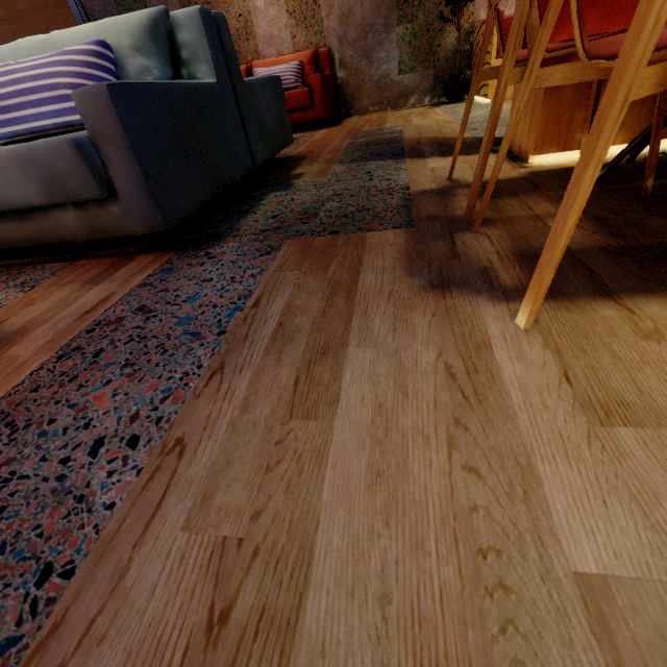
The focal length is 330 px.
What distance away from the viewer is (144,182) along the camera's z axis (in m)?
1.23

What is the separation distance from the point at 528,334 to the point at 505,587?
0.48 m

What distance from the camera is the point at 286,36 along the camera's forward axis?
480cm

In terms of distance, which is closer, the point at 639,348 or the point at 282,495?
the point at 282,495

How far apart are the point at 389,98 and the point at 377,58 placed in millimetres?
512

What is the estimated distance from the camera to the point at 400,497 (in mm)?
469

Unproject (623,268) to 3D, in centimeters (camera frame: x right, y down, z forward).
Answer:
(72, -16, 83)

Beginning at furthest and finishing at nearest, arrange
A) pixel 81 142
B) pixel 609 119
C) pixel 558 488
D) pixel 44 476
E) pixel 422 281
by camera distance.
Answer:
pixel 81 142 > pixel 422 281 > pixel 44 476 > pixel 609 119 > pixel 558 488

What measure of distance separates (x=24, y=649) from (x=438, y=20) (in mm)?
6384

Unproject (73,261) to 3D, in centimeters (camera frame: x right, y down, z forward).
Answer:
(-121, -34, 155)

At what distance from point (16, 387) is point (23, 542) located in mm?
484

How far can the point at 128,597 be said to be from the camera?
16.6 inches

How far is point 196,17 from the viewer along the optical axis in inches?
63.4

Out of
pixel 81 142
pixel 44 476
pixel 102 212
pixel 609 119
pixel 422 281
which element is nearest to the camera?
pixel 609 119

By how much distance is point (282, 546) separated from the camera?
442mm

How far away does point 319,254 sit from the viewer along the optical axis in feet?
3.87

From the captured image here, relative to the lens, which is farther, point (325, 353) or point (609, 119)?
point (325, 353)

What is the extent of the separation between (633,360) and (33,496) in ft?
3.51

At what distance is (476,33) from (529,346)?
558 cm

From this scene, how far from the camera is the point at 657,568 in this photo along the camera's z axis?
367 millimetres

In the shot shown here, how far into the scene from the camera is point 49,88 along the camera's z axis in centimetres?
145

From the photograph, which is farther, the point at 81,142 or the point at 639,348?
the point at 81,142

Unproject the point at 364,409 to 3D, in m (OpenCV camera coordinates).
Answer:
(0.06, 0.14, 0.60)
